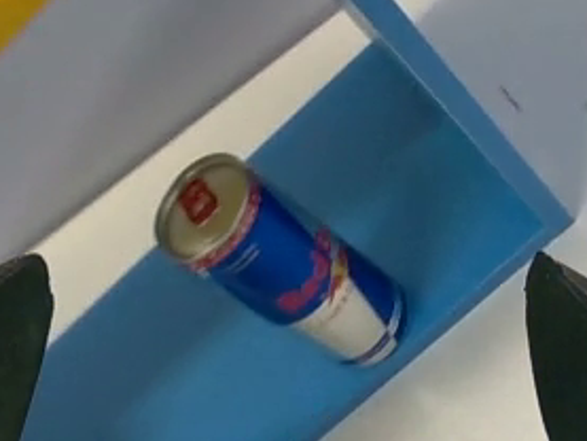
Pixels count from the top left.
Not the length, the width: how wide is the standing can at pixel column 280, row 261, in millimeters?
47 mm
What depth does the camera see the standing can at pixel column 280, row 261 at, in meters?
0.349 m
